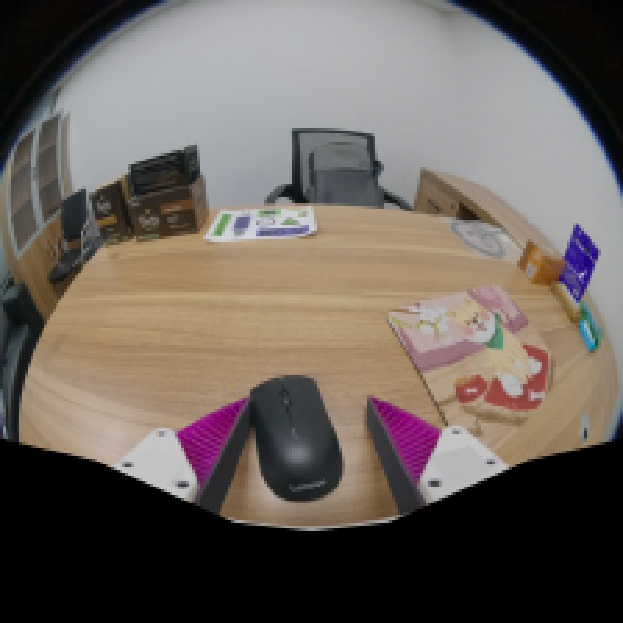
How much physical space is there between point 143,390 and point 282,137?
1.546 metres

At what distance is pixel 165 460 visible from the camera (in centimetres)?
7.1

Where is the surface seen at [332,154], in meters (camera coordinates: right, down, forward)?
(0.092, -0.702, 0.932)

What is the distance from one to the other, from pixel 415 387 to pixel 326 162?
102.9 centimetres

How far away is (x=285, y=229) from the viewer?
16.39 inches

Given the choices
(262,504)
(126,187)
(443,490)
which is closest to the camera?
(443,490)

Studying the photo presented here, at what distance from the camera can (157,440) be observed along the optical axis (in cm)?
8.3

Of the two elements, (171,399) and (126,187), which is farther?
(126,187)

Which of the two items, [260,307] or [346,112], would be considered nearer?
[260,307]

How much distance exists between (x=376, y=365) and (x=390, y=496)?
12.9cm

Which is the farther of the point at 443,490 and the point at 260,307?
the point at 260,307

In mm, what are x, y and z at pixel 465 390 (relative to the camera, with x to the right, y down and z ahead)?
(159, 83, 204)

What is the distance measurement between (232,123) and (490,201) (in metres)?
1.515

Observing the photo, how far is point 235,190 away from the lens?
4.760 ft

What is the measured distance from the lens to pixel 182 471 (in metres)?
0.067

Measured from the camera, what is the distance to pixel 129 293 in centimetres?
29.0

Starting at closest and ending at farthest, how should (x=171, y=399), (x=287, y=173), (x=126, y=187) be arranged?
(x=171, y=399)
(x=126, y=187)
(x=287, y=173)

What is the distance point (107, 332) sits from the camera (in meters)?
0.236

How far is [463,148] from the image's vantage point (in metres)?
1.175

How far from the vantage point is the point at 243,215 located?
0.463 metres

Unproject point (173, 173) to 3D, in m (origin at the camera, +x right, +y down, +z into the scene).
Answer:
(-0.243, -0.240, 0.326)

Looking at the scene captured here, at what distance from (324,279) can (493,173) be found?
58.94 inches

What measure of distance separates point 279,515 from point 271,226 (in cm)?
42.8
